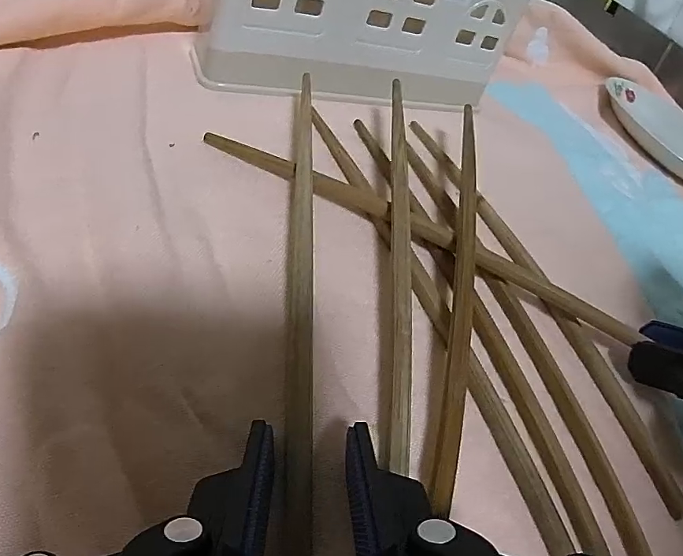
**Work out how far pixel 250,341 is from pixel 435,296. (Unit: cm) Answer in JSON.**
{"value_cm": 7.3}

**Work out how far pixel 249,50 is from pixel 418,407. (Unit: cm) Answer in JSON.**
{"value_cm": 19.3}

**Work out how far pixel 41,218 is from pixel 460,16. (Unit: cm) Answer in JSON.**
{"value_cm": 24.1}

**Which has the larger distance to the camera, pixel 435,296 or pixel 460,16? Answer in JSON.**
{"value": "pixel 460,16"}

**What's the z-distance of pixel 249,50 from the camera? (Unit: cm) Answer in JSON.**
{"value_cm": 23.0}

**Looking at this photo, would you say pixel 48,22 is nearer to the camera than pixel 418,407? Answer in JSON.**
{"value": false}

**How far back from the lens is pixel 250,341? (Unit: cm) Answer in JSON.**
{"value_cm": 14.2}

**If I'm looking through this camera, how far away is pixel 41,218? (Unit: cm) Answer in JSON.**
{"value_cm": 14.8}

